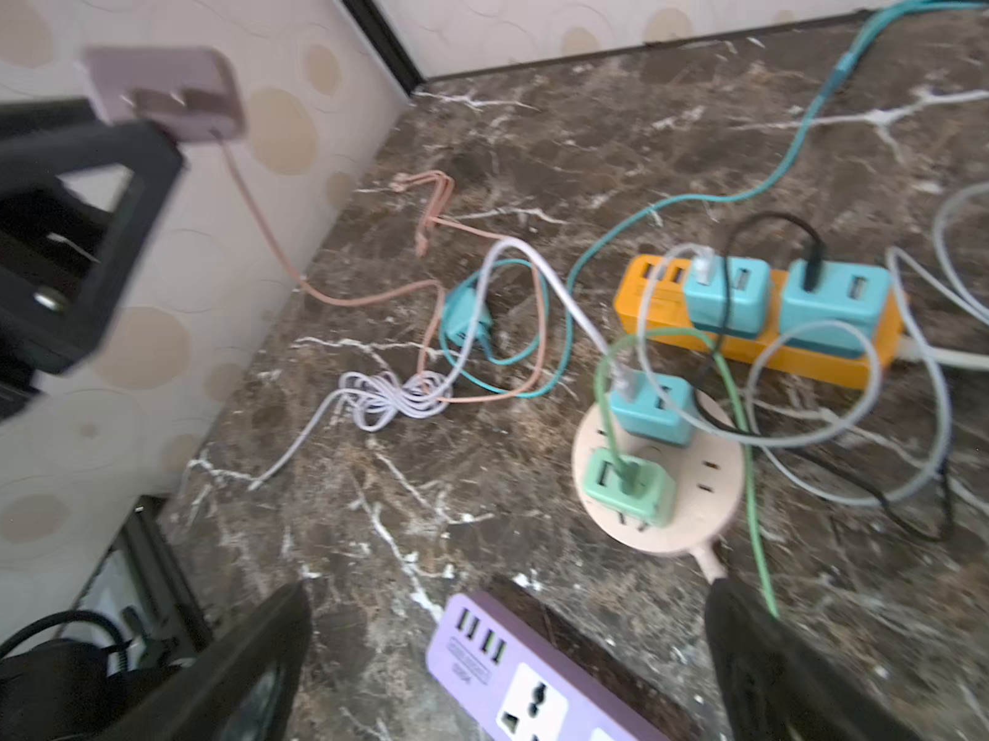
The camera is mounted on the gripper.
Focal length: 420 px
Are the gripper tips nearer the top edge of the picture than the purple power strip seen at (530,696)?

yes

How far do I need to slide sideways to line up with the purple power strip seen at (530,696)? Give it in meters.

0.015 to the right

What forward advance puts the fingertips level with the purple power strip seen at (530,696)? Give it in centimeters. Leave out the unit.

6.9

